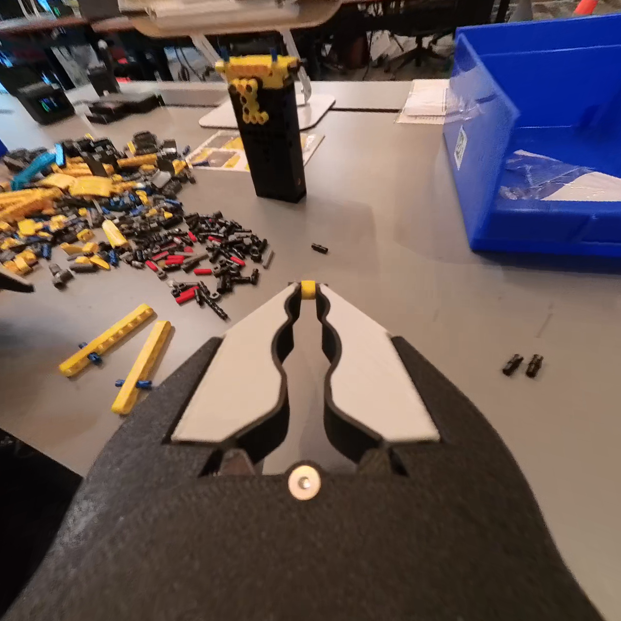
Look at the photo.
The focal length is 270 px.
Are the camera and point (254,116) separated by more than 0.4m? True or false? False
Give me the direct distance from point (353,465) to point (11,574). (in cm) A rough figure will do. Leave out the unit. 24
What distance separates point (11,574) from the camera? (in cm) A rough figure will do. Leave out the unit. 17
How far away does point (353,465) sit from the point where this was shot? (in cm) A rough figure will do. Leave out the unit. 14
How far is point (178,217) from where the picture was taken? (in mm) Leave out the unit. 301
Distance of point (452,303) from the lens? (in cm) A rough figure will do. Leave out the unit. 20
